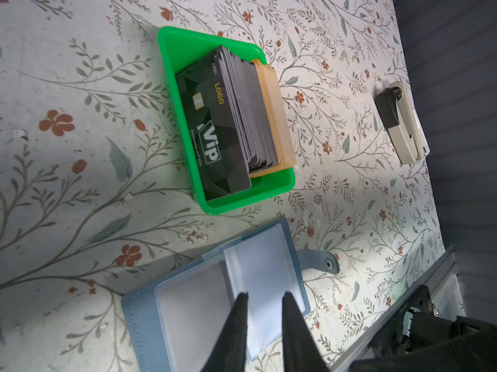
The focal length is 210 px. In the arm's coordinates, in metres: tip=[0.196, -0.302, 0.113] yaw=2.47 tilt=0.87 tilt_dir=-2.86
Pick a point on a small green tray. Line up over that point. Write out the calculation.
Small green tray: at (184, 45)
Where the gripper would land: (199, 276)
Gap right in the image: about -0.029 m
Gap up in the image: about 0.163 m
Image right, in the arm's axes = (cos(yaw), sin(yaw)) = (cos(2.47), sin(2.47)) = (-0.783, 0.622)
Image up, in the arm's axes = (-sin(yaw), cos(yaw)) = (-0.622, -0.783)
Move = gap right * image right + gap up * image up = -0.029 * (-0.783, 0.622) + 0.163 * (-0.622, -0.783) = (-0.079, -0.146) m
Target = tip + move = (0.196, -0.302) + (-0.079, -0.146) = (0.117, -0.448) m
Distance to move = sqrt((-0.079)^2 + (-0.146)^2) = 0.166 m
Already lined up (within 0.02 m)? 0.166 >= 0.02, so no
